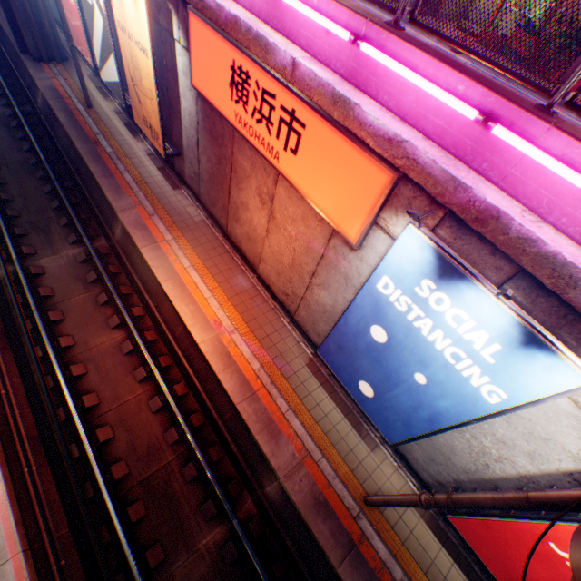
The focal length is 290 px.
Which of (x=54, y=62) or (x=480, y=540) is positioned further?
(x=54, y=62)

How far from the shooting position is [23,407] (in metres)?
7.34

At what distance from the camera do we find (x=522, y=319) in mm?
3369

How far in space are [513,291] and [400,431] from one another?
3.64 m

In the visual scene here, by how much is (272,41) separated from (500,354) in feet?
20.5

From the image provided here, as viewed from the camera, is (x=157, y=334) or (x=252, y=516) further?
(x=157, y=334)

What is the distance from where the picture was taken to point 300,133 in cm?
559

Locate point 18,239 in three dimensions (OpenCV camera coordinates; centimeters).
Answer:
(-956, -180, 1021)

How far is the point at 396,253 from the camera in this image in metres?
4.34

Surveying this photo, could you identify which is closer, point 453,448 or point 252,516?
point 453,448

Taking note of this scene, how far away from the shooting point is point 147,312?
9.91 meters

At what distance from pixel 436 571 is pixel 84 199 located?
54.3 feet

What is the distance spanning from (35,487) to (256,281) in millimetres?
7270

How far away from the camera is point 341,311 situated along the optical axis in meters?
7.05

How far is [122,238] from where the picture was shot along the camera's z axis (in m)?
10.8

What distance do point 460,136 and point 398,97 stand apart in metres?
1.16

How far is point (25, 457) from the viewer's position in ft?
21.7

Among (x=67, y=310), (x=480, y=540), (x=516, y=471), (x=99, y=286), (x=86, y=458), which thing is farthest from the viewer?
(x=99, y=286)

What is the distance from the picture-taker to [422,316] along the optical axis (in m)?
4.42

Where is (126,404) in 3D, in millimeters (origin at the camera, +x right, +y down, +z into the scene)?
(-4539, 3156, 8047)

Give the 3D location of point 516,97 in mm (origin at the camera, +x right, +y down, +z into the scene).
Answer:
(2792, -2388, 3596)

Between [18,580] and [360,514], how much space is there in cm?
660

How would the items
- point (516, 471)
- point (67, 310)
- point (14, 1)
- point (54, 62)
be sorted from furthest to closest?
point (54, 62) > point (14, 1) > point (67, 310) > point (516, 471)
